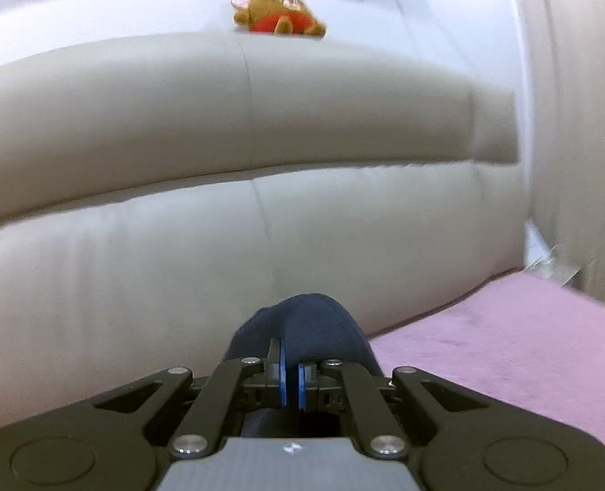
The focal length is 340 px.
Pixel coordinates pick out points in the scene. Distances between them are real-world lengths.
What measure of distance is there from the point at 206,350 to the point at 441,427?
506 millimetres

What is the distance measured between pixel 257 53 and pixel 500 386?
2.346 ft

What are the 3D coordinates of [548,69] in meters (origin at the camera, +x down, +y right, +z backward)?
(-0.802, 1.098, -1.061)

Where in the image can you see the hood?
(308,323)

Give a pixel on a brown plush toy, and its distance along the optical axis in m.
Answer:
(276, 12), 0.623 m

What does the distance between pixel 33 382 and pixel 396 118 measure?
0.848 m

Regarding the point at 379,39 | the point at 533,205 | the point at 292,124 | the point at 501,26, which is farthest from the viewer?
the point at 533,205

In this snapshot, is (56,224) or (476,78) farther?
(476,78)

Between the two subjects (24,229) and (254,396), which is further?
(24,229)

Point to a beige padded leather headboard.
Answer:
(202,147)

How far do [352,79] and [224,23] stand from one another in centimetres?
32.1

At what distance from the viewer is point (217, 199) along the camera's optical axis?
53.0 centimetres

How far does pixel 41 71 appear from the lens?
1.144ft

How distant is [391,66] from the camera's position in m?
0.665

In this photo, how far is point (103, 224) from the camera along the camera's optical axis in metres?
0.446

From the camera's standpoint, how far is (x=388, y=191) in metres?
0.676

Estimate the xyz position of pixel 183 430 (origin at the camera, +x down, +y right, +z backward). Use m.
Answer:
(0.039, -0.025, -0.061)

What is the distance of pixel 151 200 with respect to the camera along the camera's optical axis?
0.487m

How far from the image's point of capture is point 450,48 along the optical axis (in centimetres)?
92.1

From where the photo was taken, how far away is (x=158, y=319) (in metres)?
0.477
